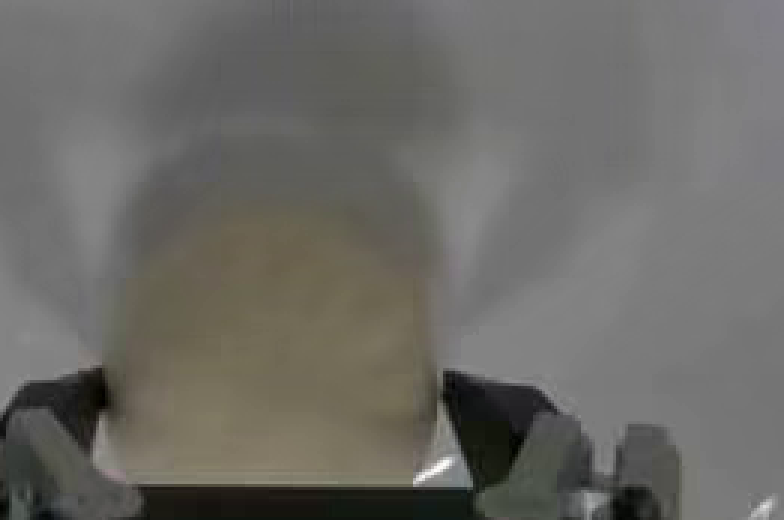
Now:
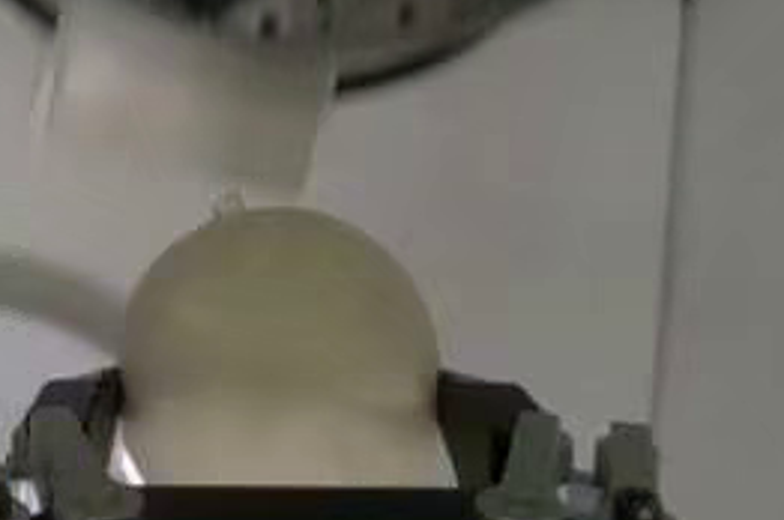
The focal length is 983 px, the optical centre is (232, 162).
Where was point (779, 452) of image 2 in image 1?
out of view
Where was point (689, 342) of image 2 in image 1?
out of view
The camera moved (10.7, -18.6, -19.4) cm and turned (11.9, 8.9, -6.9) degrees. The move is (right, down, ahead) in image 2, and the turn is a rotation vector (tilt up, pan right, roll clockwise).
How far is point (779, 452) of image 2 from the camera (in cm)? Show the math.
Match in image 1: out of view, so can't triangulate
Depth by eye ≈ 46.5 cm
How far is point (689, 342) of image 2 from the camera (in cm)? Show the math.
Match in image 1: out of view, so can't triangulate
Depth by eye ≈ 53.5 cm
